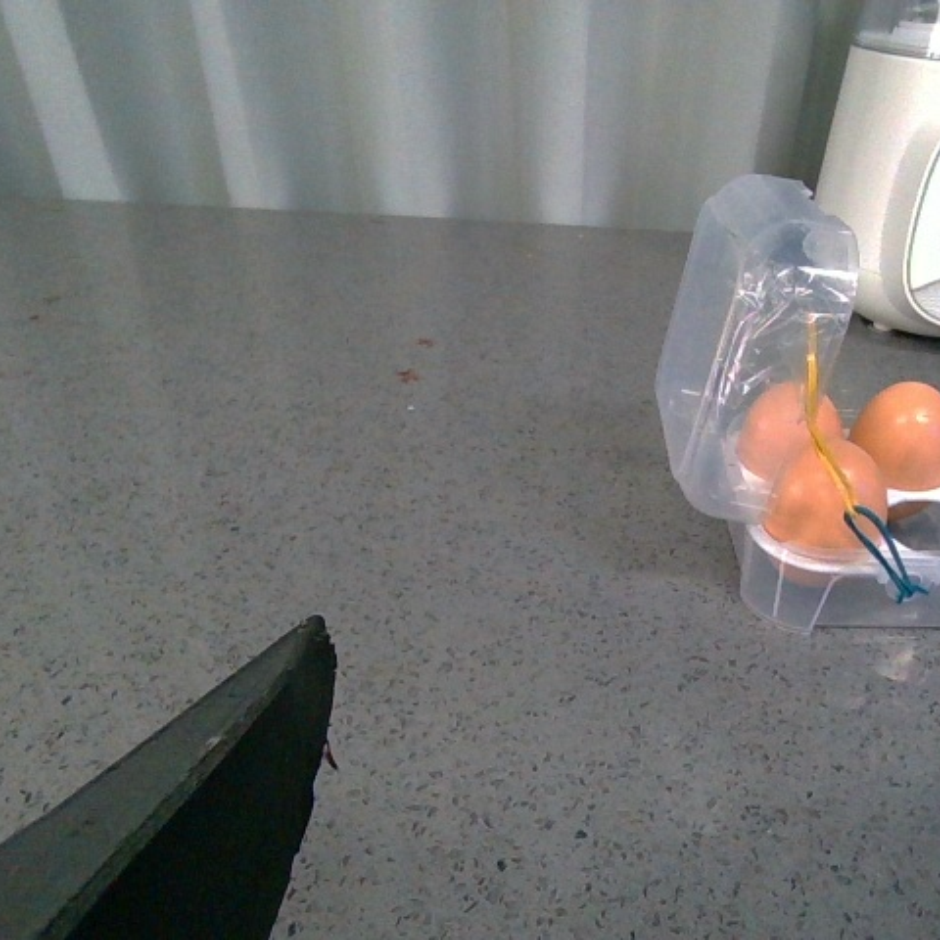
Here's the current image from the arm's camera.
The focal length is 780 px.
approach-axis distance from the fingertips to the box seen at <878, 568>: 126 millimetres
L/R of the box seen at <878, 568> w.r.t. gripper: right
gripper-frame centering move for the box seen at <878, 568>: right 87 millimetres, down 81 millimetres
